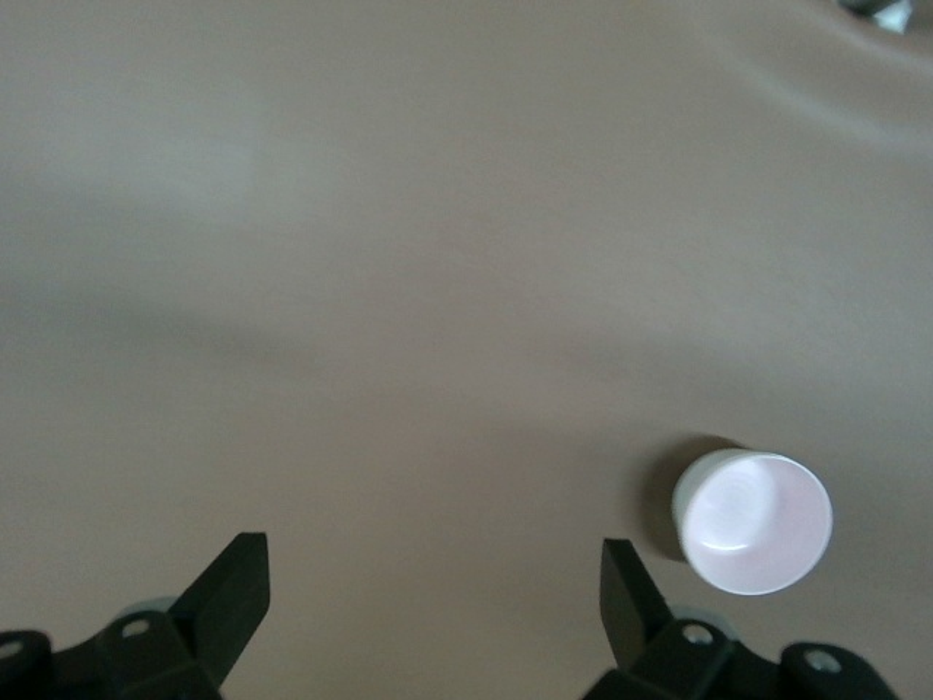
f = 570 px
the pink bowl width across:
13.1 cm
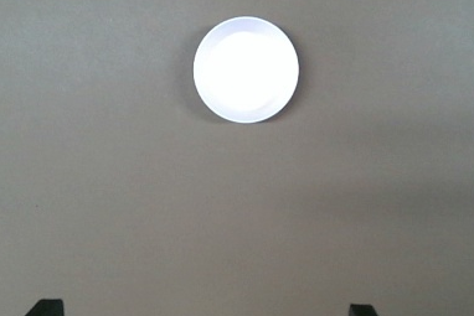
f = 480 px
the white bowl width across:
12.5 cm
